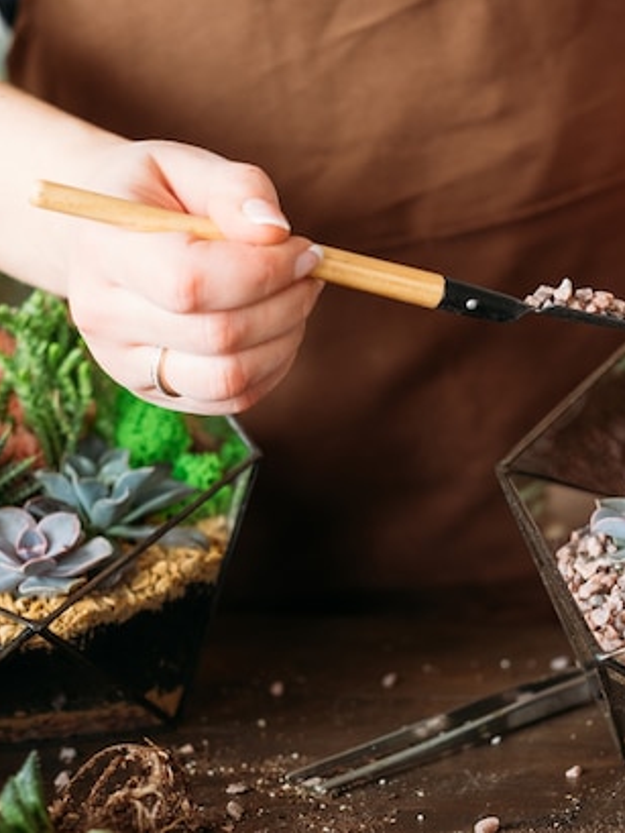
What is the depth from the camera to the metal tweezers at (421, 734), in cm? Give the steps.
Opposite edges: (296, 787), (594, 680)
True size across the line of sight ≈ 16.4 cm
Size in the image = √((594 − 296)² + (787 − 680)²) = 317 px
Focal length ≈ 1470 px
Distance from the camera = focal length × true size ÷ size in the image = 1470 × 16.4 ÷ 317 = 76.1 cm
